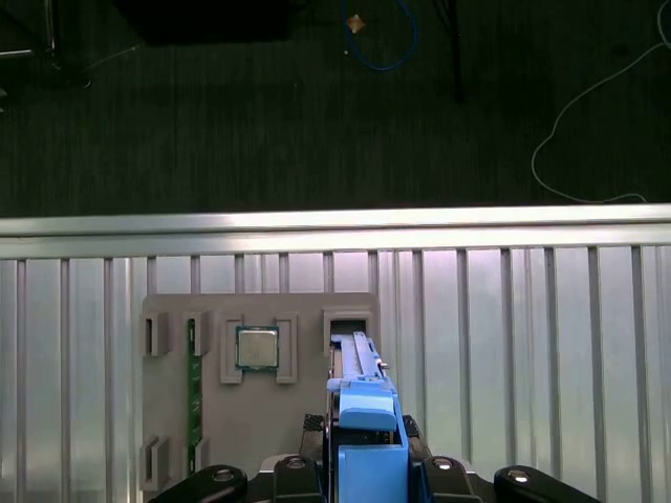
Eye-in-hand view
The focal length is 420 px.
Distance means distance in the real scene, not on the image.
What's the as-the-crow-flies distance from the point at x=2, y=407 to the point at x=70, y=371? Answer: 6.8 centimetres
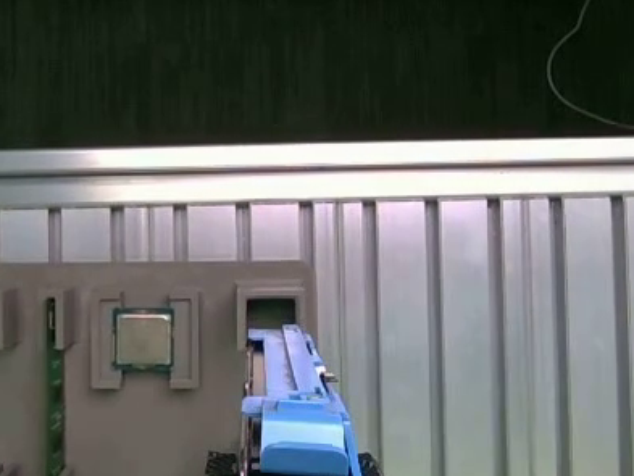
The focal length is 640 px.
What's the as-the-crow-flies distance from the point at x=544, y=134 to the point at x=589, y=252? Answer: 91.9 centimetres
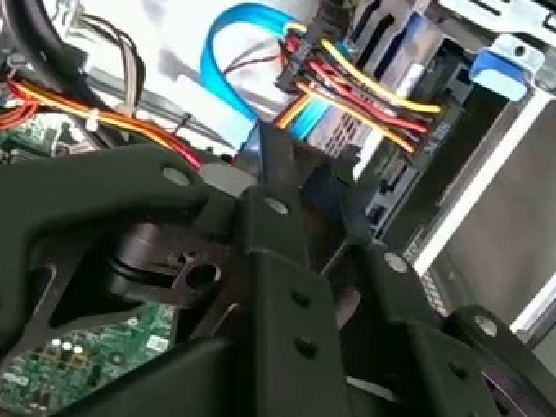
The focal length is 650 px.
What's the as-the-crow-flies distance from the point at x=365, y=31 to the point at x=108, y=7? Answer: 14.2 centimetres
